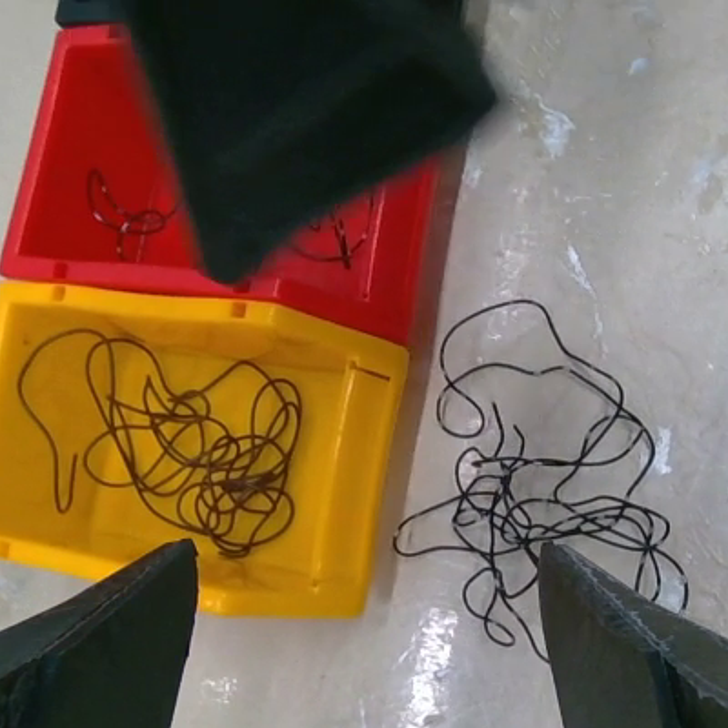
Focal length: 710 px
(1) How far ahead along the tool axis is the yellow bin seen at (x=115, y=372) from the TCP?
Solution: approx. 18.8 centimeters
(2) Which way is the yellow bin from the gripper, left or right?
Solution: left
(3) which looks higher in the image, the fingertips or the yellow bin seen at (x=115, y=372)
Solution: the yellow bin seen at (x=115, y=372)
